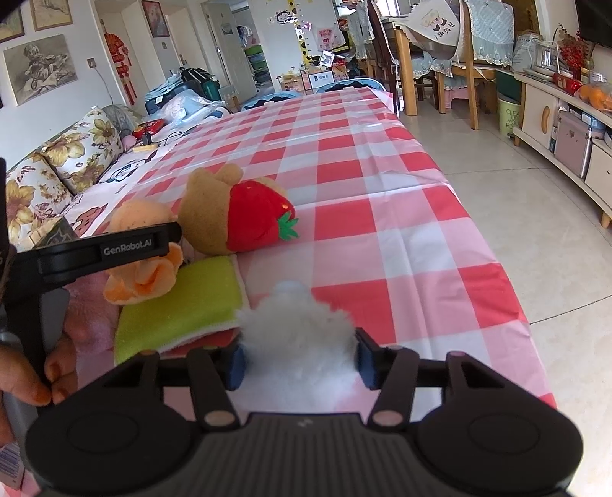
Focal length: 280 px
Q: depth of the white fluffy toy located at column 296, row 325
Report lengths in inches. Answer in a sentence.
A: It's 4.7 inches away.
Q: depth of the spot at column 486, row 297
Report lengths in inches. Answer in a sentence.
A: It's 6.4 inches away.
Q: depth of the orange plush located at column 147, row 275
Report lengths in inches. Answer in a sentence.
A: It's 6.8 inches away.
Q: depth of the spot at column 423, row 413
Report lengths in inches. Answer in a sentence.
A: It's 4.8 inches away.
Q: depth of the spot at column 494, row 97
Report lengths in inches. Answer in a sentence.
A: It's 58.4 inches away.
